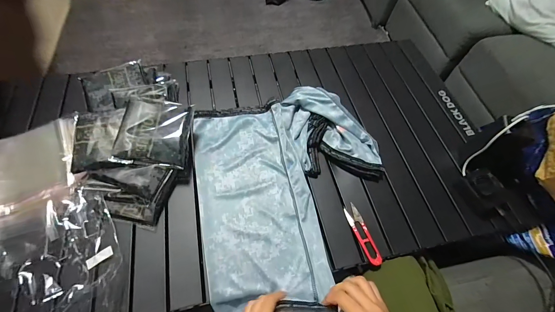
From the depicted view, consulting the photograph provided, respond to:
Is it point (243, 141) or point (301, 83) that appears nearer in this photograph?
point (243, 141)

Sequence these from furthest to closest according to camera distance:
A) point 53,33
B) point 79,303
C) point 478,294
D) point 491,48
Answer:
point 53,33
point 491,48
point 478,294
point 79,303

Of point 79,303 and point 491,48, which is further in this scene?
point 491,48

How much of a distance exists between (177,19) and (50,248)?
1.406 meters

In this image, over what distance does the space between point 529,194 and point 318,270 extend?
0.501 m

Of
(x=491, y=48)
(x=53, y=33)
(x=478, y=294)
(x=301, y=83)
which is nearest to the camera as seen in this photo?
(x=478, y=294)

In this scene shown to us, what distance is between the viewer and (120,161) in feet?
1.535

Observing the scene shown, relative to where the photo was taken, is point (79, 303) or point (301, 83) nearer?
point (79, 303)

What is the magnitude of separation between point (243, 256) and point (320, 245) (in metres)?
0.142

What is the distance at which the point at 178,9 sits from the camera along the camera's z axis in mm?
1507

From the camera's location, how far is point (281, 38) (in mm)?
1457

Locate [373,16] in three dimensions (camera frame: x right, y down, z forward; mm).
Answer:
(584, -847, 1526)

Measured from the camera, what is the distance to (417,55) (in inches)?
30.68

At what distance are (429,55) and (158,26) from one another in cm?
143.5

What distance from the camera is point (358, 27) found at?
1.525 m

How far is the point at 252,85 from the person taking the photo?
0.673 m

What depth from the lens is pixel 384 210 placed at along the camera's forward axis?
1.712 feet

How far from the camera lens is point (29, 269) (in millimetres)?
390

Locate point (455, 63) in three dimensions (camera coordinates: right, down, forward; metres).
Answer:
(0.737, -0.381, 1.040)

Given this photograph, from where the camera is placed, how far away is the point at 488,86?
2.992 feet

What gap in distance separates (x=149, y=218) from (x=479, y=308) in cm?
65.0

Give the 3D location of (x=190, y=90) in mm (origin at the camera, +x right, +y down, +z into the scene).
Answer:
(-227, -170, 652)

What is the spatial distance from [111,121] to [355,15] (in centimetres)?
158.5
